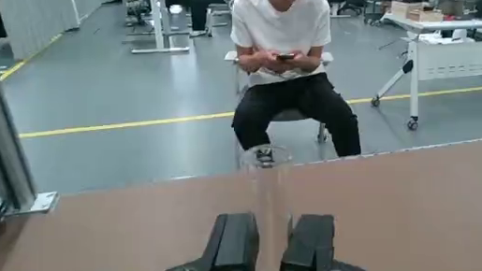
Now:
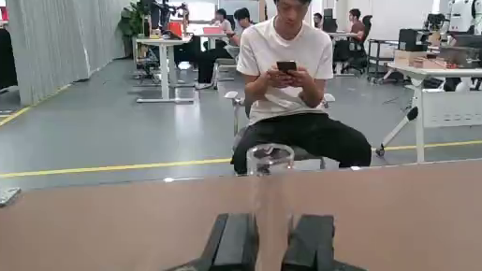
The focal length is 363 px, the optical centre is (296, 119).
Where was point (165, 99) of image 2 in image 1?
[160, 49]
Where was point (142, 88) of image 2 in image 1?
[135, 37]
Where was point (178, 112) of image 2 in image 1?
[174, 63]
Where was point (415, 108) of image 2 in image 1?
[410, 62]
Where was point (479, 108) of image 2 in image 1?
[474, 60]
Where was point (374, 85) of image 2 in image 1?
[371, 27]
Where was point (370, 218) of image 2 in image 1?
[362, 213]
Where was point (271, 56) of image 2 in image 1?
[265, 26]
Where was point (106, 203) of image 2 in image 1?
[133, 205]
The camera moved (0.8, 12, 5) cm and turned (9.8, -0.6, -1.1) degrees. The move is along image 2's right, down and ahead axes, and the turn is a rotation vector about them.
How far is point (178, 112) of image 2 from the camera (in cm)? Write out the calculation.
In image 1: (174, 63)
Lens distortion: small
Corrected for the turn = (174, 63) rotated by (-9.8, 0.6, 1.1) degrees = (180, 123)
Disparity in y = 123 − 112 = 11 px
Pixels from centre = 123 − 119 = 4 px
Depth = (focal length × move down − pixels from centre × move ahead) / disparity = (363 × 12 − 4 × 5) / 11 = (4356 − 20) / 11 = 4336 / 11 = 394.2 cm
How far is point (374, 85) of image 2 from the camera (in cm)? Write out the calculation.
In image 1: (371, 27)
Lens distortion: small
Corrected for the turn = (371, 27) rotated by (-9.8, 0.6, 1.1) degrees = (374, 92)
Disparity in y = 92 − 85 = 7 px, too small to triangulate
Depth by eye ≈ 588.6 cm
